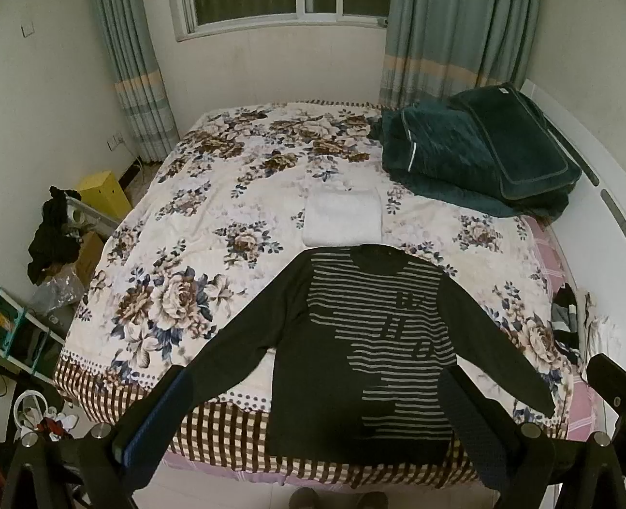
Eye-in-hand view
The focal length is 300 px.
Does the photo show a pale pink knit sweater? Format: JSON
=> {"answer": false}
Camera-to-point (216,270) range? Give it in metres. Format: JSON
=> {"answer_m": 0.845}
Tell me the distance from the camera to the folded white towel. Give it in metres. Format: JSON
=> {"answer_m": 0.917}
Give the pixel coordinates of a bed. Format: JSON
=> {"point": [196, 261]}
i need the depth for point (240,392)
Give it in metres. Format: JSON
=> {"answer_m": 0.582}
